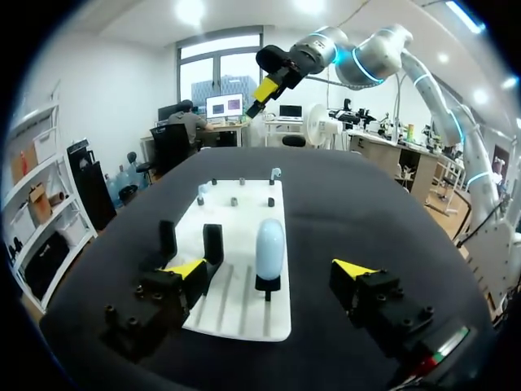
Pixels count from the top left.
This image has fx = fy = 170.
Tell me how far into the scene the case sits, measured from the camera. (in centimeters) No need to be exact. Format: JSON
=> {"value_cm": 13}
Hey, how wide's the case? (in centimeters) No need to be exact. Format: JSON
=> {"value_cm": 2}
